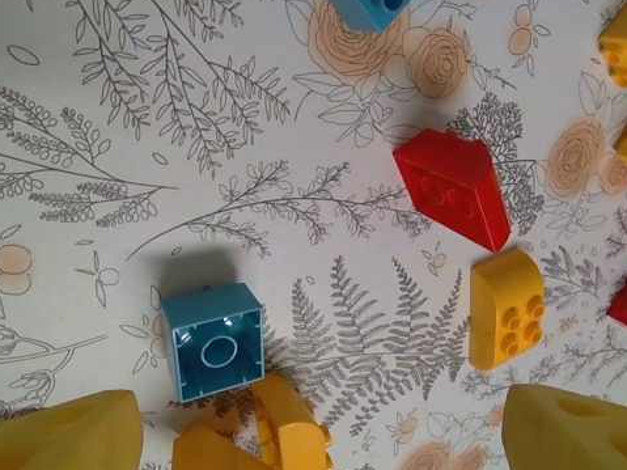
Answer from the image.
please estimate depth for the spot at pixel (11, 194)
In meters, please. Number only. 0.150
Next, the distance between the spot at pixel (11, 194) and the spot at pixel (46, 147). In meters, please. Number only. 0.018
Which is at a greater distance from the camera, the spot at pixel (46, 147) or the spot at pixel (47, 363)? spot at pixel (47, 363)
